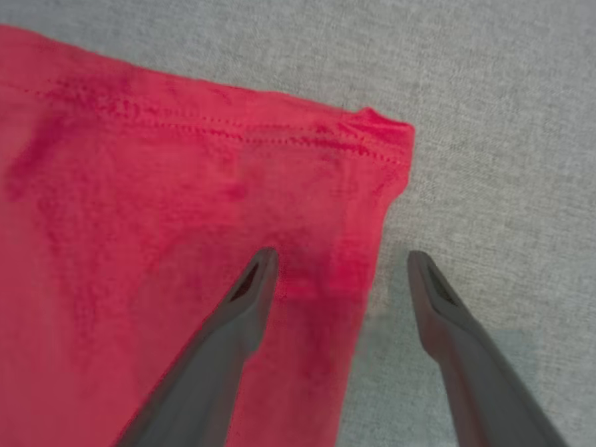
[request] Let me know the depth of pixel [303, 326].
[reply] About 11.3 centimeters.
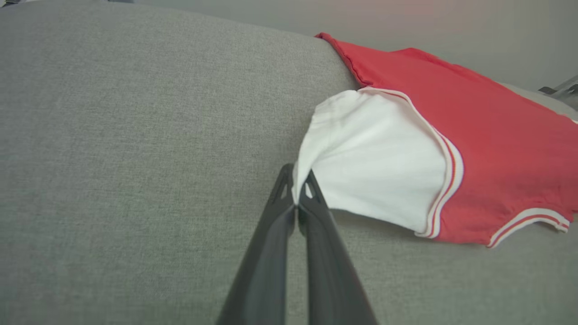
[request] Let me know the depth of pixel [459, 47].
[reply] About 51.2 centimeters.
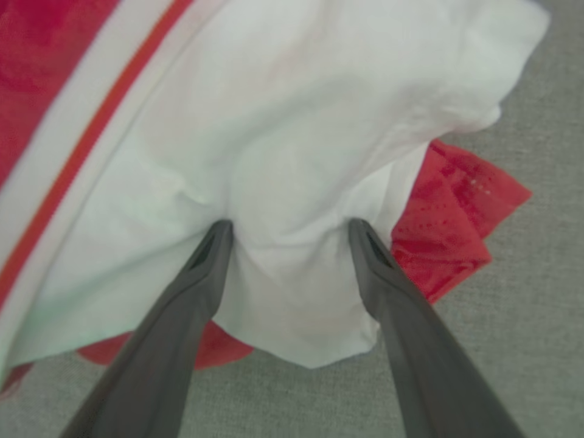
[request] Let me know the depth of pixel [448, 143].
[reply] About 9.9 centimeters.
